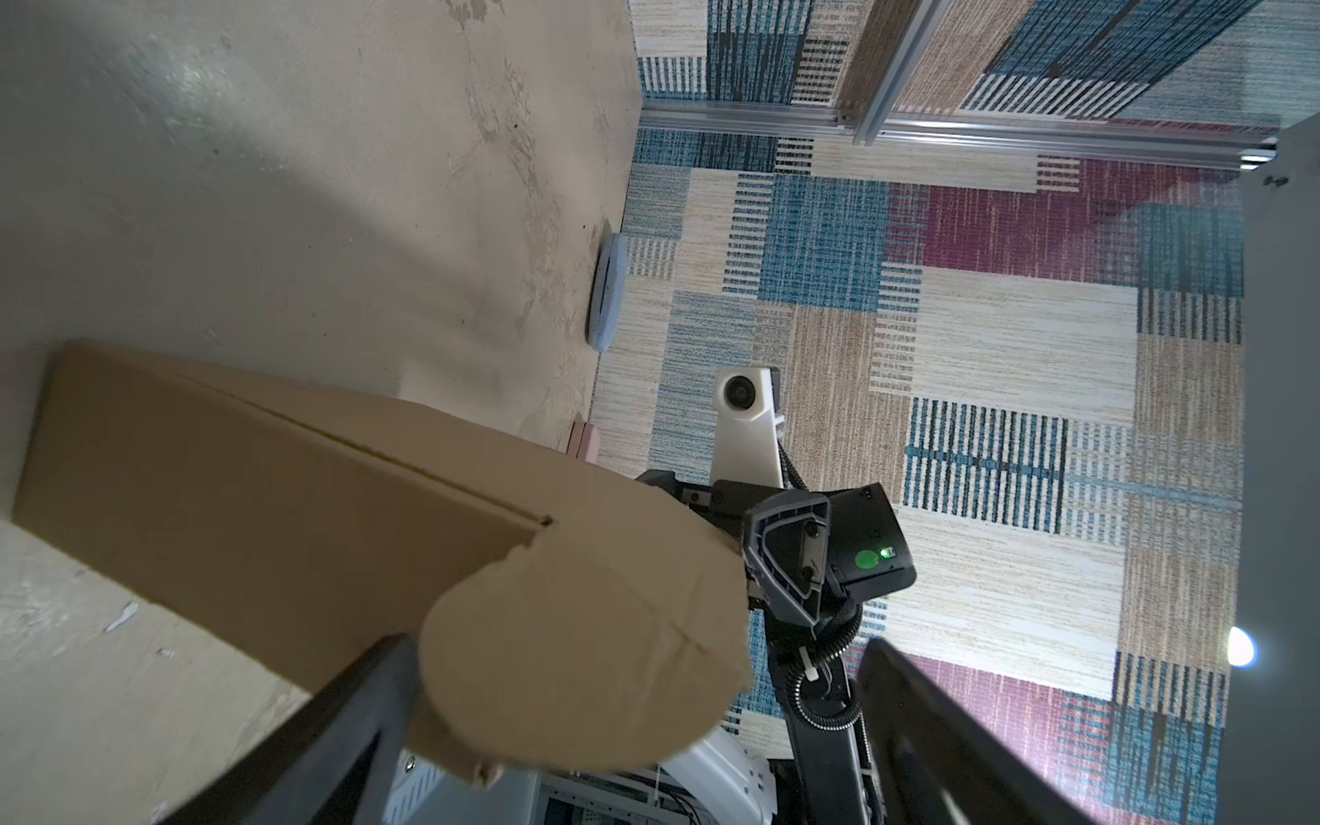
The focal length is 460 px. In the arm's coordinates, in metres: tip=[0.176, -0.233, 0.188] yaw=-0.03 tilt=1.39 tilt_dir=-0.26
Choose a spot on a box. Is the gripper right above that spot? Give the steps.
Box: at (323, 520)
Going straight down, the gripper lands at: (356, 610)
Offset right in the image ≈ 0.012 m (as if seen from straight overhead; perspective puts the point's pixel left of the landing spot)
Offset up in the image ≈ 0.013 m
Image right, in the arm's axes = (cos(yaw), sin(yaw)) = (cos(-0.03), sin(-0.03)) = (1.000, -0.030)
Image up, in the arm's axes = (-sin(yaw), cos(yaw)) = (0.030, 1.000)
Move = offset right * image right + offset up * image up = 0.012 * (1.000, -0.030) + 0.013 * (0.030, 1.000) = (0.012, 0.013) m
New position = tip + move = (0.176, -0.233) + (0.012, 0.013) = (0.188, -0.220) m
Length of the move = sqrt(0.012^2 + 0.013^2) = 0.018 m
Lined up (within 0.02 m)? 0.018 < 0.02, so yes
